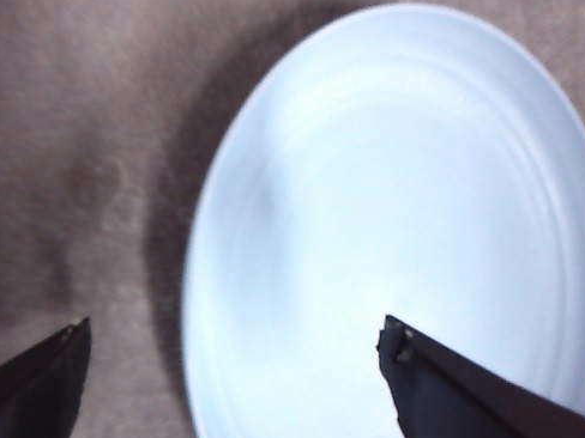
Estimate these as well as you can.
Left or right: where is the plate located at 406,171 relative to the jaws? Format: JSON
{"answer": "right"}
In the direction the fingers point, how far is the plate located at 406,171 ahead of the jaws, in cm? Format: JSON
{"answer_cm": 9.1}
